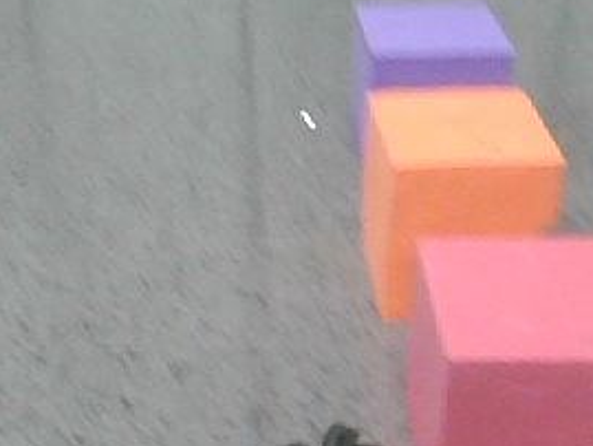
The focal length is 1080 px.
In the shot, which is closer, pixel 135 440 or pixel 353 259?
pixel 135 440

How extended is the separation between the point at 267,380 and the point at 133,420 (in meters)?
0.05

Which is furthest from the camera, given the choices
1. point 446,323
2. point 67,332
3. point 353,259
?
point 353,259

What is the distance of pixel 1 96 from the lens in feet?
1.84

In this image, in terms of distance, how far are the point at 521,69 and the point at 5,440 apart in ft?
1.21

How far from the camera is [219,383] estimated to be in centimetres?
35.8

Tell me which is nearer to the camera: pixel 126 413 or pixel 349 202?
pixel 126 413

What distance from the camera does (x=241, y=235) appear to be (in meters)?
0.44

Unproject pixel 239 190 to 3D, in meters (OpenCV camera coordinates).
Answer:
(-0.025, -0.014, 0.476)

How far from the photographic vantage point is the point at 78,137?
52.0cm

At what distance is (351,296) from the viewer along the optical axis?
40.2 centimetres

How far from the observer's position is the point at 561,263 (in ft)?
1.01

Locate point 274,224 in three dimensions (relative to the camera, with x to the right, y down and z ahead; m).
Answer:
(-0.009, 0.001, 0.449)

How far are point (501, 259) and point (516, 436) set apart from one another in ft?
0.18

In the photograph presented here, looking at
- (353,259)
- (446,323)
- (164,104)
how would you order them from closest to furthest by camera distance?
1. (446,323)
2. (353,259)
3. (164,104)

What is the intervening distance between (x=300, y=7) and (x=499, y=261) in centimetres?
40.2

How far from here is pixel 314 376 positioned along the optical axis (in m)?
0.36

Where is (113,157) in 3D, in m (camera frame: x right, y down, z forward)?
(-0.084, -0.030, 0.502)

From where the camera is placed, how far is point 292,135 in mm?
525

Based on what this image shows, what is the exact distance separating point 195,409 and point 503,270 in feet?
0.36

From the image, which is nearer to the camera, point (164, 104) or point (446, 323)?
point (446, 323)

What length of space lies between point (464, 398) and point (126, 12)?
0.45 m

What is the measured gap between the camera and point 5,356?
37.0 centimetres
